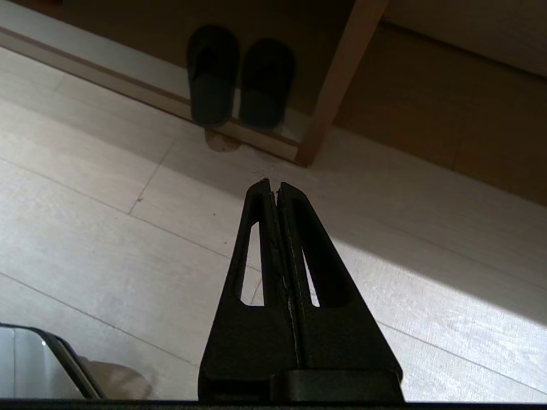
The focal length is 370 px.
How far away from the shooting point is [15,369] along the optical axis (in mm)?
367

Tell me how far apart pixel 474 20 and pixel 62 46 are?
97.7 cm

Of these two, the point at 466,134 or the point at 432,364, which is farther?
the point at 466,134

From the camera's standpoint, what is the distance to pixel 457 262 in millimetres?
771

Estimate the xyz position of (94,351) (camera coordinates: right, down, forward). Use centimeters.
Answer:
(-30.6, 25.0, 60.4)

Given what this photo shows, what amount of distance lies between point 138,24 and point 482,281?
919 millimetres

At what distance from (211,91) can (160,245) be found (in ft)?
1.075

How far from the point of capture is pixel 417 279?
74.5 centimetres

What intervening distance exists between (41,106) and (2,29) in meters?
0.189

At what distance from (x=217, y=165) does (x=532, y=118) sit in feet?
2.590

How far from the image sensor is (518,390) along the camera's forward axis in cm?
68.8

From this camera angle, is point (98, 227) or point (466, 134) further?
point (466, 134)

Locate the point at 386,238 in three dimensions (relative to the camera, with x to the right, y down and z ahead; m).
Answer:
(0.229, 0.068, 0.771)

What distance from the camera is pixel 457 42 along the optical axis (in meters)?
0.999

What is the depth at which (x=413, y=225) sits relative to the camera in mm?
791

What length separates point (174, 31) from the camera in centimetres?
81.6

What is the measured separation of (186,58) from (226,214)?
356 millimetres

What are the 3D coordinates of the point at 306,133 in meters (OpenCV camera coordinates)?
(0.063, -0.138, 0.711)

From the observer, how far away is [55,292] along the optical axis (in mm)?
631

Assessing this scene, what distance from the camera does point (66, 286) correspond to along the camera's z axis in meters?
0.638
